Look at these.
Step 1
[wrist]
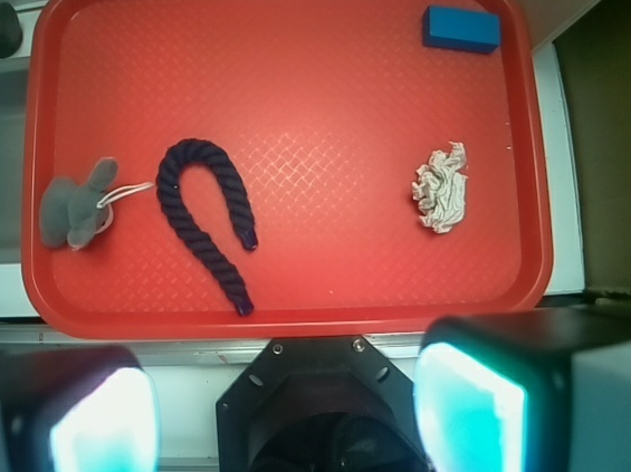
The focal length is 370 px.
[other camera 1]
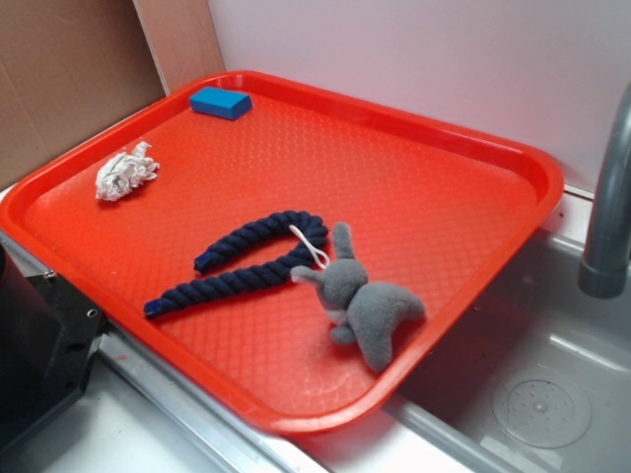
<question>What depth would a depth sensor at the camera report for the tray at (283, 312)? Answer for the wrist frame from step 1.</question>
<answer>27.7 cm</answer>
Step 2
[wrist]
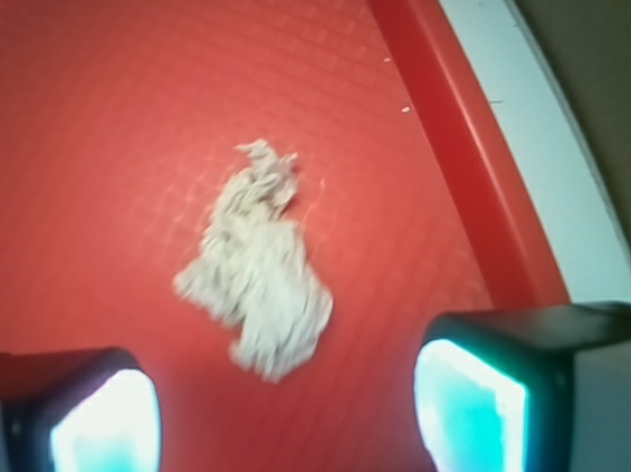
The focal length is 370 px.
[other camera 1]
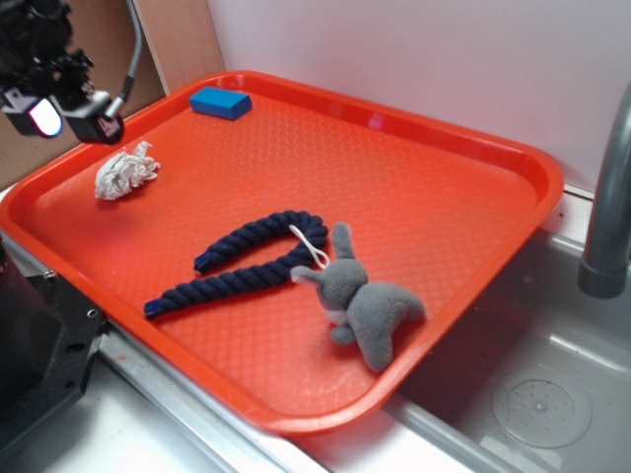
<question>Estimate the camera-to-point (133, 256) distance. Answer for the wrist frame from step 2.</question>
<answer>12.5 cm</answer>
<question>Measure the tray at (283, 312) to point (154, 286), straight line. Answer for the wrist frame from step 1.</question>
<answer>10.1 cm</answer>
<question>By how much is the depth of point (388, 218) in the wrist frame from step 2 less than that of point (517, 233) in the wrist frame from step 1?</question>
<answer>16.9 cm</answer>
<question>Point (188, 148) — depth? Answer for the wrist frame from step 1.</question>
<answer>26.8 cm</answer>
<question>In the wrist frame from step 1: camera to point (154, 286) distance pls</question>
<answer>27.3 cm</answer>
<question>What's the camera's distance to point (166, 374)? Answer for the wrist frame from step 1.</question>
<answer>27.1 cm</answer>
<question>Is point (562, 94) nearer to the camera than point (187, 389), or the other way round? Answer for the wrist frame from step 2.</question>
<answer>point (187, 389)</answer>
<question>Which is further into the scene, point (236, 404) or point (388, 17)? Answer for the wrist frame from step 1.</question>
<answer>point (388, 17)</answer>
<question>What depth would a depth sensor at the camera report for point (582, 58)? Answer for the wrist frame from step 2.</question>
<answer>13.4 cm</answer>
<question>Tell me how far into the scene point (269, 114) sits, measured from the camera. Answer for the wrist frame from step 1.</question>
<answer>28.9 cm</answer>
